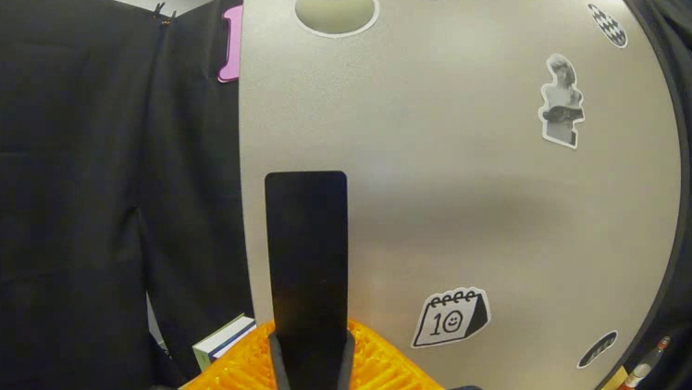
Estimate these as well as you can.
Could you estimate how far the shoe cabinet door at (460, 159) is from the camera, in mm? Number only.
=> 146
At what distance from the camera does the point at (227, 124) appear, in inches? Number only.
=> 28.7
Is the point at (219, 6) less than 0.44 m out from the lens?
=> No.
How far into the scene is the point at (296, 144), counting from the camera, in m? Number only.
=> 0.147
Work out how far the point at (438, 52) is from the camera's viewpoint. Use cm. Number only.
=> 14.2
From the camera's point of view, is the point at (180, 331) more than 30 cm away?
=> Yes.
